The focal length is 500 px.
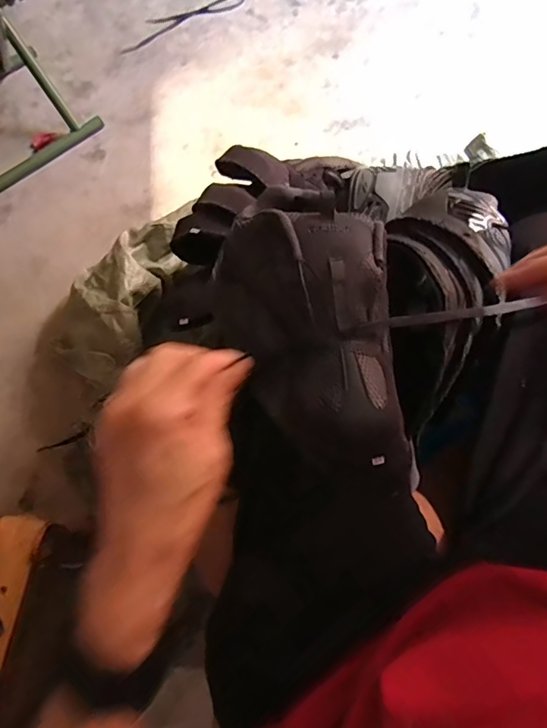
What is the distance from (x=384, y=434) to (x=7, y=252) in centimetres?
86.2

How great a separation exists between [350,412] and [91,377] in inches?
21.33

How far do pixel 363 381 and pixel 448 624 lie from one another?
15.5 cm

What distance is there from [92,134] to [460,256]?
88.2 cm

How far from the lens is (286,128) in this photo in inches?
40.65

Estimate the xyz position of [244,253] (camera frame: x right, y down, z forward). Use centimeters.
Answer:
(-2.2, -8.9, 39.6)

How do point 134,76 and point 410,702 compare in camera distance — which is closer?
point 410,702

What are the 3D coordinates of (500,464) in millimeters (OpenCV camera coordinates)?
(193, 85, 416)

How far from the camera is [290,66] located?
3.491 ft

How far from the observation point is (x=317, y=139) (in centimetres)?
102.1

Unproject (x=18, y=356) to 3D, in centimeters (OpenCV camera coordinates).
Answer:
(-44.9, -1.5, 89.9)

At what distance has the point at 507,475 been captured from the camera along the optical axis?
409 millimetres

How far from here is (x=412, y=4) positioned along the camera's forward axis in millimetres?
1110

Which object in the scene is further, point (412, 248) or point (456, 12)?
point (456, 12)

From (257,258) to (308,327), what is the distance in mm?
70

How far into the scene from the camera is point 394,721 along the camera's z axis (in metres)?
0.254

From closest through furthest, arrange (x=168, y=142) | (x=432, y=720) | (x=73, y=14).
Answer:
1. (x=432, y=720)
2. (x=168, y=142)
3. (x=73, y=14)

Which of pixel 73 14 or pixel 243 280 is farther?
pixel 73 14

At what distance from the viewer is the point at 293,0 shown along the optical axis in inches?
45.08

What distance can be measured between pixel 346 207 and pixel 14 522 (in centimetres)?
49.6

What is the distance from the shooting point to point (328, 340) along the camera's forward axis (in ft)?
1.188

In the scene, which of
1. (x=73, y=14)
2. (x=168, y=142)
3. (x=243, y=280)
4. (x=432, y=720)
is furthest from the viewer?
(x=73, y=14)

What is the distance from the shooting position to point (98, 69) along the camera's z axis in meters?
1.089
